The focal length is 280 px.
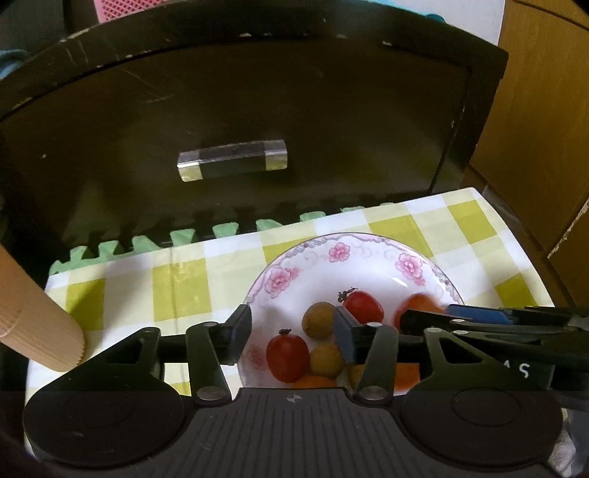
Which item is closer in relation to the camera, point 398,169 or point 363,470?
point 363,470

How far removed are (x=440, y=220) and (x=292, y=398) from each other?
0.296m

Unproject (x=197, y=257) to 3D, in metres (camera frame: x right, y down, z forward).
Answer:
(-0.094, 0.008, 0.258)

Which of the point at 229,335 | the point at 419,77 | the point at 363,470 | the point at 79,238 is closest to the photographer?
the point at 363,470

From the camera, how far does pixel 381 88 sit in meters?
0.198

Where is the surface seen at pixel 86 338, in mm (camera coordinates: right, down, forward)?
(-197, 85, 197)

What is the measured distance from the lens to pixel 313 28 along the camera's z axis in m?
0.151

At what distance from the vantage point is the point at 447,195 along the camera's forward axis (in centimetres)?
31.0

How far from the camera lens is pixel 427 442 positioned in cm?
4.1

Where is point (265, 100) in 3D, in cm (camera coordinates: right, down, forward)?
(-2.2, -11.7, 19.3)

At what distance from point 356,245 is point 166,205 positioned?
7.32 inches

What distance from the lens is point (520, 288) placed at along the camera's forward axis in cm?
23.7

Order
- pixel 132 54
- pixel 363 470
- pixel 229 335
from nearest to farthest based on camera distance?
pixel 363 470 < pixel 229 335 < pixel 132 54

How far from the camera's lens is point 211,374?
0.228 feet

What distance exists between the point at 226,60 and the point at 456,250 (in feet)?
0.947

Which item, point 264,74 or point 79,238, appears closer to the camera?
point 264,74

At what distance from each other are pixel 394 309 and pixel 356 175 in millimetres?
139

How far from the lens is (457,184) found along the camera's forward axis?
1.003ft

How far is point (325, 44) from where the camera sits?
163 mm

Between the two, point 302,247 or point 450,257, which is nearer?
point 302,247

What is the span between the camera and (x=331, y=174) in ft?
0.867

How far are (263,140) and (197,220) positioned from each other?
110mm

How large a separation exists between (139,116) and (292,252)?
0.562 feet
